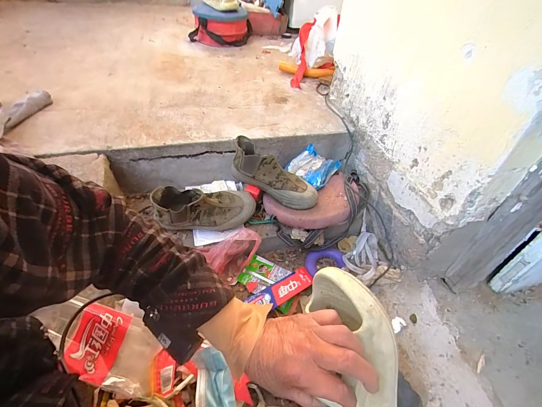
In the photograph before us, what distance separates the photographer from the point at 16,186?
191mm

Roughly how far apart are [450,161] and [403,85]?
208 mm

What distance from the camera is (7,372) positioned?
0.820ft

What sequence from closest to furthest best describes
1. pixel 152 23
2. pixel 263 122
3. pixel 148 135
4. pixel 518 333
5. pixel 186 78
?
pixel 518 333
pixel 148 135
pixel 263 122
pixel 186 78
pixel 152 23

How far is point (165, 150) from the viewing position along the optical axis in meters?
0.708

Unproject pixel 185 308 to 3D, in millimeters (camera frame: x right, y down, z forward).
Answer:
(-84, 103, 279)

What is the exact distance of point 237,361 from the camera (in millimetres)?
286

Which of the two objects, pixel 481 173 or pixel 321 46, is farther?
pixel 321 46

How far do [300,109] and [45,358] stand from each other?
828mm

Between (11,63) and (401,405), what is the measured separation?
1.468 meters

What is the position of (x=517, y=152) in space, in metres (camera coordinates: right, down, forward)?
(0.369, -0.077, 0.423)

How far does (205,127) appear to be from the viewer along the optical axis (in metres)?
0.776

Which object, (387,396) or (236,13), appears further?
(236,13)

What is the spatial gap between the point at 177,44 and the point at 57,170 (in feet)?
4.216

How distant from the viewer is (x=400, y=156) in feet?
2.123

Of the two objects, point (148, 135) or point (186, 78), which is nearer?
point (148, 135)

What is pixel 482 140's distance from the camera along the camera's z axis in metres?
0.461

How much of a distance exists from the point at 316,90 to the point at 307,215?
22.12 inches

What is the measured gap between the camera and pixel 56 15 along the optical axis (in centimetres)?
136.5

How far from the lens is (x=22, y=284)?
0.587 ft

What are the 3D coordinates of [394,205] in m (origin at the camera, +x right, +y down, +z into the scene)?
(0.304, 0.005, 0.695)

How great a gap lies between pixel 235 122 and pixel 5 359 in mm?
672

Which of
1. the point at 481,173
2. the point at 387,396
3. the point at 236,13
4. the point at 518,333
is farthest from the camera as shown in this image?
the point at 236,13
